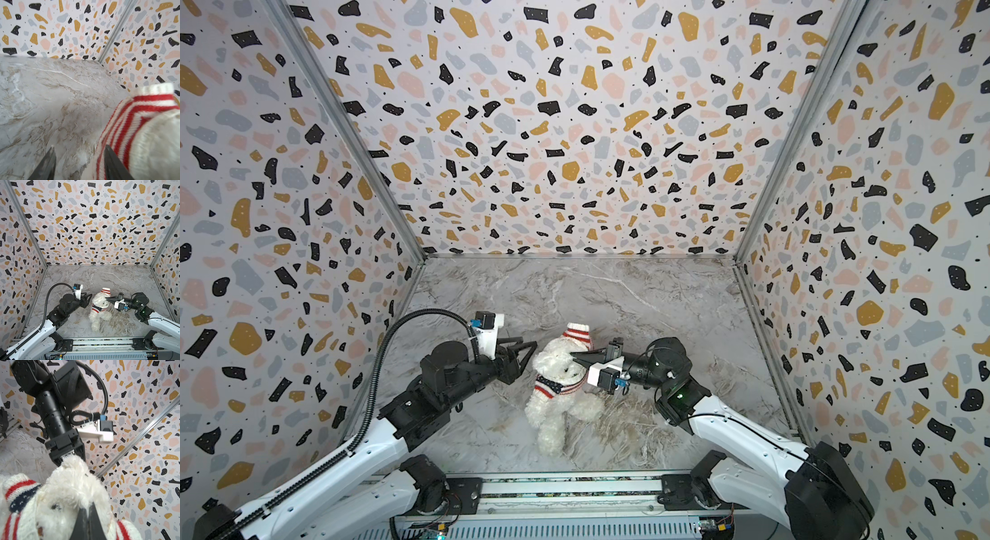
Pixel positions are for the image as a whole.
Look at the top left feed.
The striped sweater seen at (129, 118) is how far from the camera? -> About 127 millimetres
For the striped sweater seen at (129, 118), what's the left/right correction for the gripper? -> Right: 63 millimetres
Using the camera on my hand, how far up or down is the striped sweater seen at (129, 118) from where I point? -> Up: 6 millimetres
